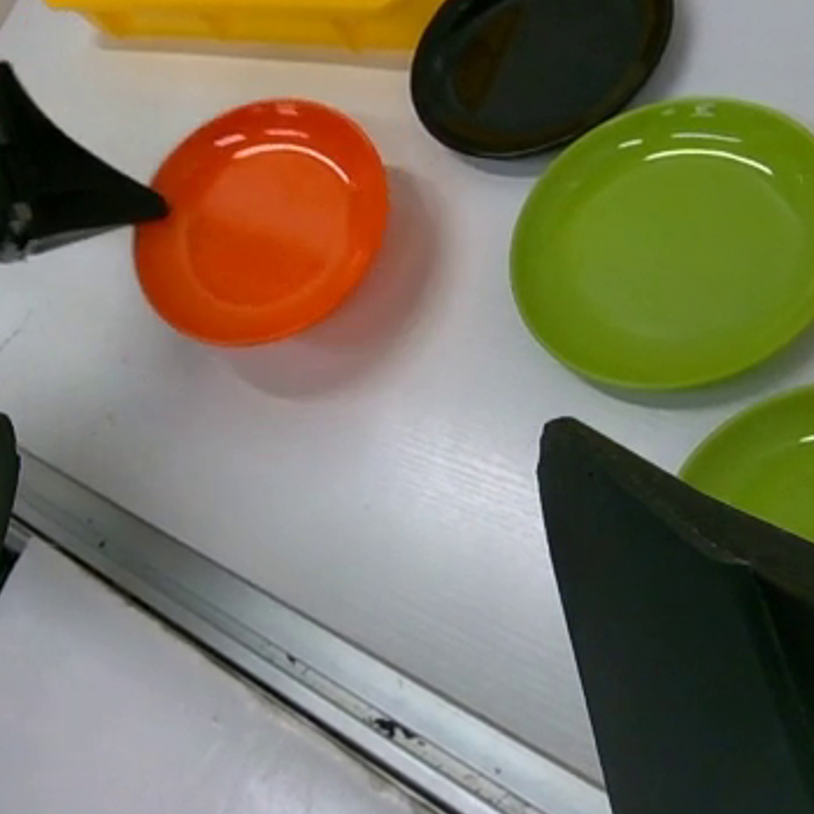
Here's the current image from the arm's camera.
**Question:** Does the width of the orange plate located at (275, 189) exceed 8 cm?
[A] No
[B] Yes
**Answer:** B

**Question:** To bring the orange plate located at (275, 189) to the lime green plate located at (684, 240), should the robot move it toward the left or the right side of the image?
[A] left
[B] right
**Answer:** B

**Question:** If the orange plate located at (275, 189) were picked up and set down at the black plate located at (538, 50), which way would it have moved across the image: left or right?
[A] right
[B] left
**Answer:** A

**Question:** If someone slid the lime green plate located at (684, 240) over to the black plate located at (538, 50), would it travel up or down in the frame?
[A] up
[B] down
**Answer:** A

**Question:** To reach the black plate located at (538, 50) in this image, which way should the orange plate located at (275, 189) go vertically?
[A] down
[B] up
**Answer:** B

